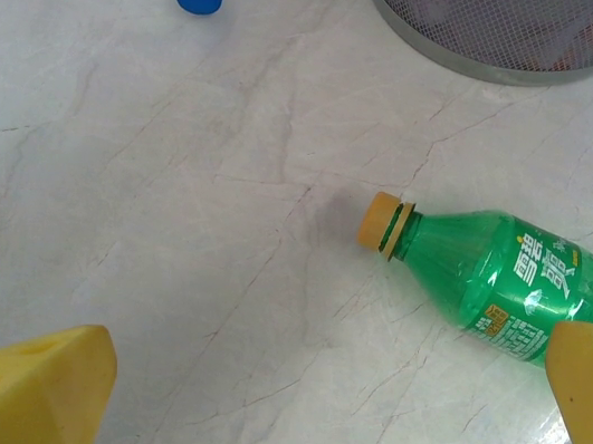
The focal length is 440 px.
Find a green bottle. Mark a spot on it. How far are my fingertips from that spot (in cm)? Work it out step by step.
Where the fingertips would meet: at (329, 348), depth ≈ 9.3 cm
Green bottle: at (504, 278), depth ≈ 18.4 cm
Ahead = object depth - fingertip depth = 18.4 - 9.3 = 9.1 cm
Right of the fingertips ≈ 7.4 cm
Down from the fingertips ≈ 0.5 cm
Distance = √(ahead² + right² + down²) = √(9.1² + 7.4² + 0.5²) = 11.7 cm
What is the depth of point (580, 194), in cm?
25.8
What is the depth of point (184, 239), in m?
0.254
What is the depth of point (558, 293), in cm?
18.0
